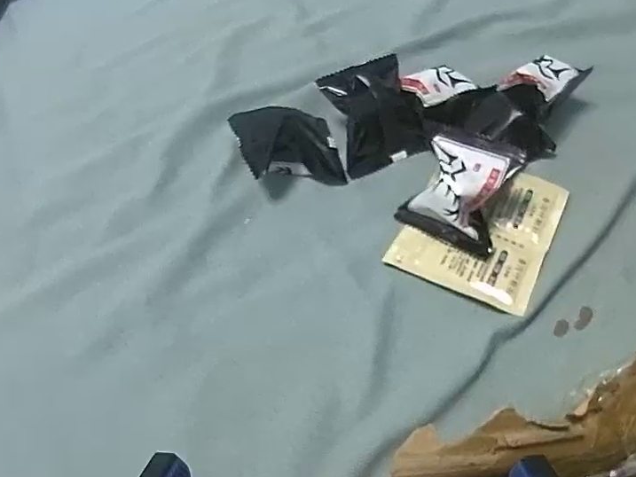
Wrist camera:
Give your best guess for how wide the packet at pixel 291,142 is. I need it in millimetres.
Approximately 38 millimetres.
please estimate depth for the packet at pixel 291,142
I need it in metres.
Approximately 0.291 metres.
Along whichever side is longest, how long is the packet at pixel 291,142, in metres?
Approximately 0.056 metres.
